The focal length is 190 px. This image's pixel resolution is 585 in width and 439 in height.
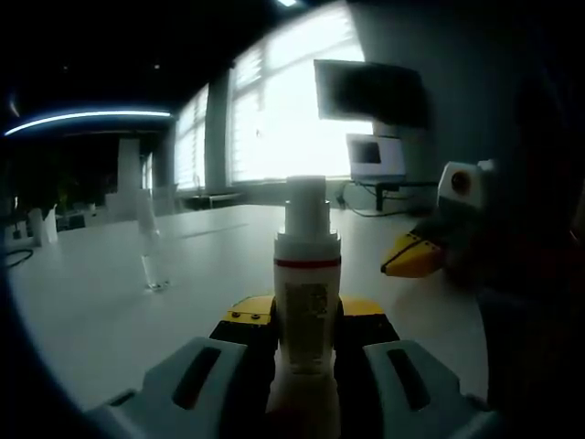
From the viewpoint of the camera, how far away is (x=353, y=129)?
1263 millimetres

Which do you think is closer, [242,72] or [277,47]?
[277,47]

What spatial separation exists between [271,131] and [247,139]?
0.390 metres

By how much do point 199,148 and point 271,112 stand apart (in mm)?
1700

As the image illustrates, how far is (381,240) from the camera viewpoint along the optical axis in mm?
353

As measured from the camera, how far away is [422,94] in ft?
2.560

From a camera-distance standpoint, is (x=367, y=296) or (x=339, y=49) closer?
(x=367, y=296)

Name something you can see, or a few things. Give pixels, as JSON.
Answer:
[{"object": "long white table", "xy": [101, 302]}, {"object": "clear plastic cover", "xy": [152, 251]}]

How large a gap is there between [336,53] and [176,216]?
5.606 feet

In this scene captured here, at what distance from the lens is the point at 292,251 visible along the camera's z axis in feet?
0.243

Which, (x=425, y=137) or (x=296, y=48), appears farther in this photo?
(x=296, y=48)

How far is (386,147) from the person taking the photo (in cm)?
93.0

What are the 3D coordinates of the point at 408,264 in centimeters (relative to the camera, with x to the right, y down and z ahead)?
(9.2, 4.5, 14.0)

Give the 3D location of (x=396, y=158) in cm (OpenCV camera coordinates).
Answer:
(53.3, -28.4, 93.6)

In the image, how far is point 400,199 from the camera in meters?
0.971

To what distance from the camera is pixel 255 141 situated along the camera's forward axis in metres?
1.917

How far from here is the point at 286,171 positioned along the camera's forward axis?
1699mm

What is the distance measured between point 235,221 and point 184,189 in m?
3.180
